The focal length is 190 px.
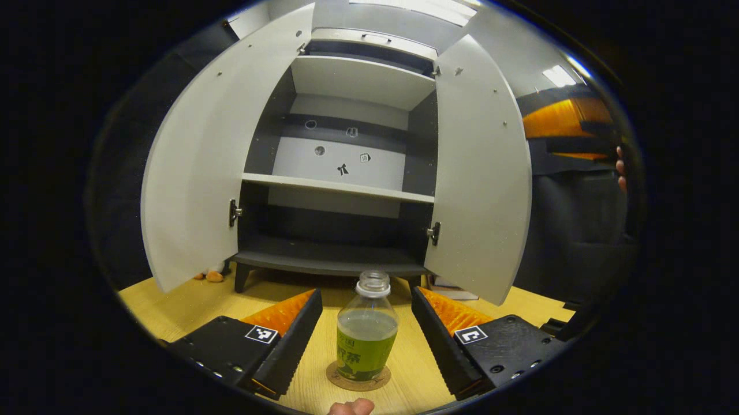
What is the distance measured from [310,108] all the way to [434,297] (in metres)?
0.72

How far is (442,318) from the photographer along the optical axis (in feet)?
0.30

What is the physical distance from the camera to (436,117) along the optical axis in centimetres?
44.4

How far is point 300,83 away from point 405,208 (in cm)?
64.2

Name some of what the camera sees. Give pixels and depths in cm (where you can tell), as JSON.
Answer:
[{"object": "green tea bottle", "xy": [366, 334], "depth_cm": 12.5}, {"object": "round cork coaster", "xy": [357, 385]}, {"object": "tall grey cabinet", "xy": [346, 172], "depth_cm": 62.6}]

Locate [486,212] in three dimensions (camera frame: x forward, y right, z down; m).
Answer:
(0.264, 0.198, 0.006)

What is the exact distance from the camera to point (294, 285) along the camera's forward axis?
443 millimetres

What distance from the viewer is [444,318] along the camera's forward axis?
9.1 centimetres

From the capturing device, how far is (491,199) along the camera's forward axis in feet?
0.85

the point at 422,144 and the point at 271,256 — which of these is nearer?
the point at 271,256

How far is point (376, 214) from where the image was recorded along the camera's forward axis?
643mm

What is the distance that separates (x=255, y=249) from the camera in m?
0.37

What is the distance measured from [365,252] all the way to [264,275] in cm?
32.0

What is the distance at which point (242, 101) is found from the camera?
217mm

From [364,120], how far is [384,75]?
216 millimetres

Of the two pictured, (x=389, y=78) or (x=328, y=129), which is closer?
(x=389, y=78)

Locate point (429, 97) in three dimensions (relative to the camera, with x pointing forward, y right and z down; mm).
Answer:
(490, 206, -427)
